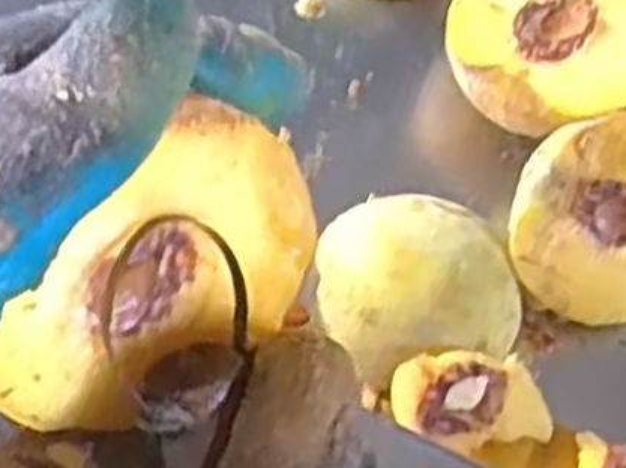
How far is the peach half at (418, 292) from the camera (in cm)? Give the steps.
Opposite edges: (316, 292), (520, 292)
Physical span ~ 6.3 cm
Span in the image = 520 - 316 = 204 px
Focal length ~ 1090 px
Depth = focal length * physical span / span in the image = 1090 * 6.3 / 204 = 33.7 cm
